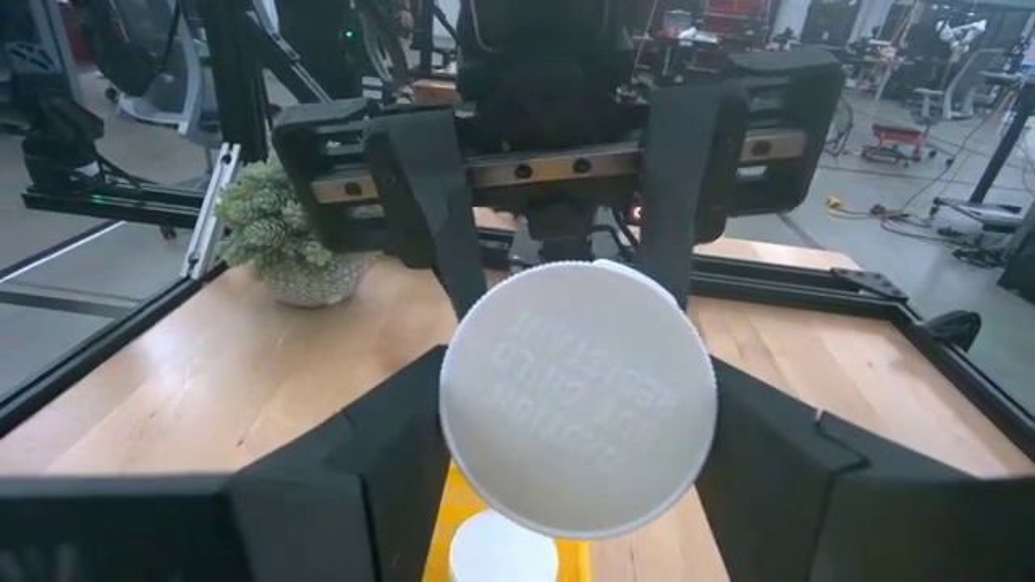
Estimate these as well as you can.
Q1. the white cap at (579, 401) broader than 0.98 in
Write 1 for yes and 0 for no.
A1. 1

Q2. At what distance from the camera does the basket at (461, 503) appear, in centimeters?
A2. The depth of the basket at (461, 503) is 26.9 cm.

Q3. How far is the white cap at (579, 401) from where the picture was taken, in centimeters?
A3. From the lens, the white cap at (579, 401) is about 8.1 cm away.

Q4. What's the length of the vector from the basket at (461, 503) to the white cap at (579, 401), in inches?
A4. The straight-line distance between the basket at (461, 503) and the white cap at (579, 401) is 8.4 in.

